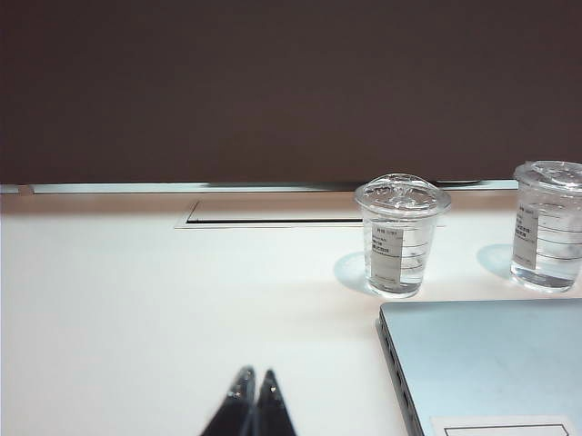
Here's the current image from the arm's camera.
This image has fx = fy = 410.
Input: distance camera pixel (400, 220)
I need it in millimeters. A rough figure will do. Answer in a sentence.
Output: The z-distance from the camera to pixel (400, 220) is 396 millimetres.
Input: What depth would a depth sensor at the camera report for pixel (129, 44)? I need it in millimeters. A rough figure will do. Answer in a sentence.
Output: Pixel (129, 44) lies at roughly 619 millimetres from the camera.
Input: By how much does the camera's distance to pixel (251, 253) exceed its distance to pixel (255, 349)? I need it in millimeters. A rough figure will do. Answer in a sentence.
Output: Compared with pixel (255, 349), pixel (251, 253) is farther from the lens by 169 millimetres.
